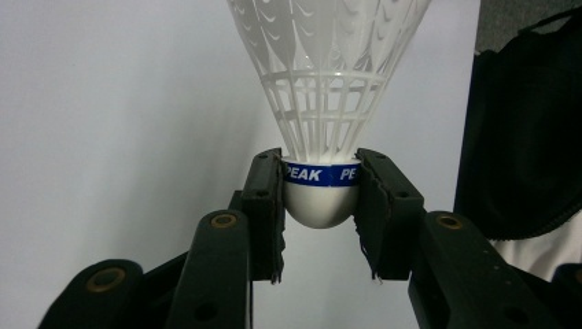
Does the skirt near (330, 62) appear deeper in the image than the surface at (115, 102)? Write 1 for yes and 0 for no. 0
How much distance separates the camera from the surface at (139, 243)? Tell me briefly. Estimated at 22.0 cm.
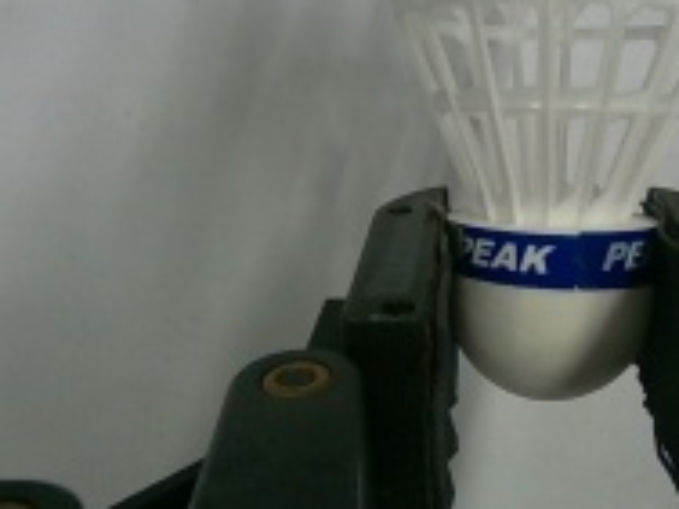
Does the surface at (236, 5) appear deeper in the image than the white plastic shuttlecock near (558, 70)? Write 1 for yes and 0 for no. 1
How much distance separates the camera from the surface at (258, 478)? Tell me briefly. Estimated at 5.9 cm.
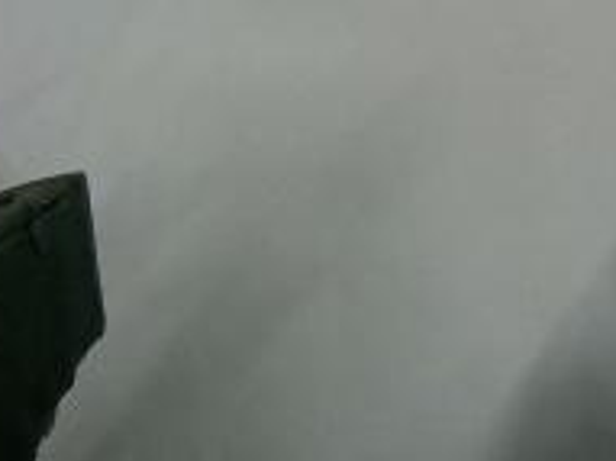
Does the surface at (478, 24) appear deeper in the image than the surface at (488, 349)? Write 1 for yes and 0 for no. 1
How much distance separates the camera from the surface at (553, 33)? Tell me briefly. Estimated at 14.5 cm.
